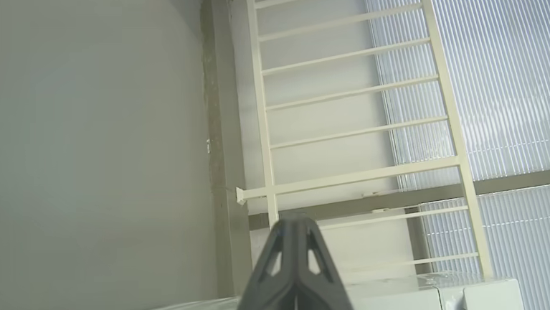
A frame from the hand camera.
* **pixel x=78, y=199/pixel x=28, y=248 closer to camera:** pixel x=28, y=248
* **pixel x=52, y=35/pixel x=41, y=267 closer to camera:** pixel x=41, y=267
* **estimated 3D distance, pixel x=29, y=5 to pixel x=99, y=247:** 0.509 m
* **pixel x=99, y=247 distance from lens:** 0.776 m
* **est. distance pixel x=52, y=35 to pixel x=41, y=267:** 0.466 m
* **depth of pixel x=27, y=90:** 0.676 m
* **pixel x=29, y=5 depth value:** 0.712 m
